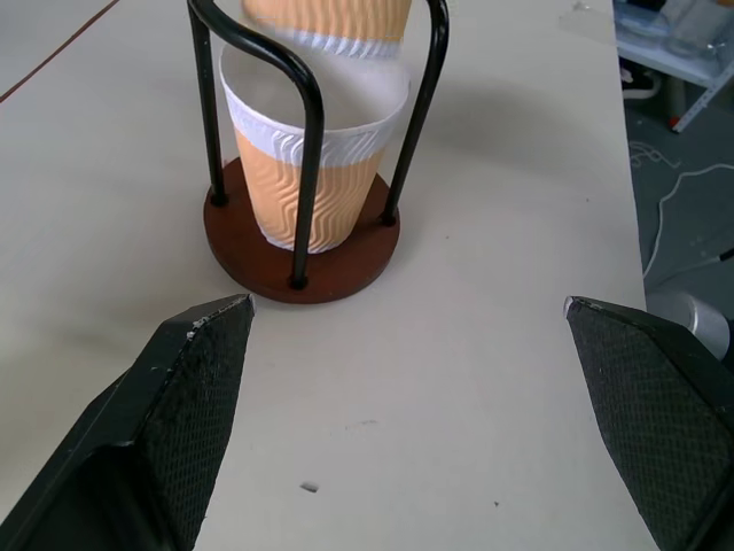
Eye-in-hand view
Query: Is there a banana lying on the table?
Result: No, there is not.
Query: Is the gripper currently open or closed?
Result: The gripper is open.
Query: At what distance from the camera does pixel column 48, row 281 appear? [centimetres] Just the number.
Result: 20.2
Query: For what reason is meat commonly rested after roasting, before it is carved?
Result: Resting allows the meat to retain more of its juices when it is carved.
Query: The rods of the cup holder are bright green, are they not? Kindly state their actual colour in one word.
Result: Black
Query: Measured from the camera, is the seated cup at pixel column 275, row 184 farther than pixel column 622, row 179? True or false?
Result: false
